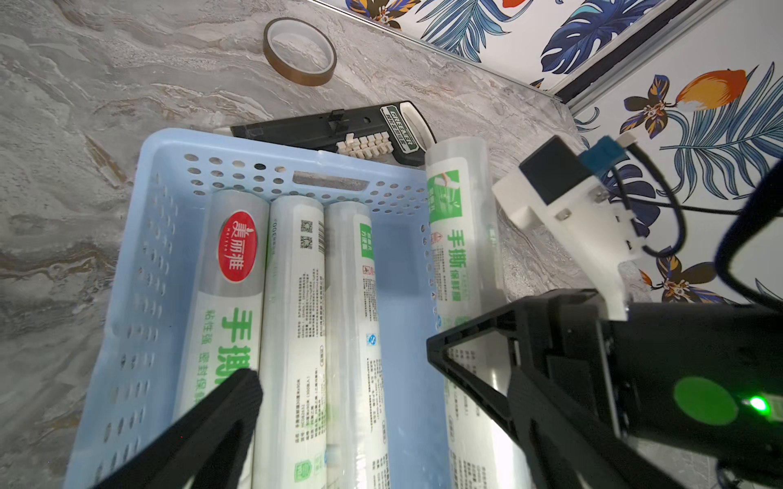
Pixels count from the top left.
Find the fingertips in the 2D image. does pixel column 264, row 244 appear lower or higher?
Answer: higher
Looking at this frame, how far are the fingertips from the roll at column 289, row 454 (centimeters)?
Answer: 14.3 cm
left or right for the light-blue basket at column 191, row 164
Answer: left
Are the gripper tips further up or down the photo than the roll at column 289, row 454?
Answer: up
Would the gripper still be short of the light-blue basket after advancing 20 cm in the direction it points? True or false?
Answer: false
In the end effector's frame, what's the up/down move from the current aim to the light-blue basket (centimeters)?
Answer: up by 4.1 cm
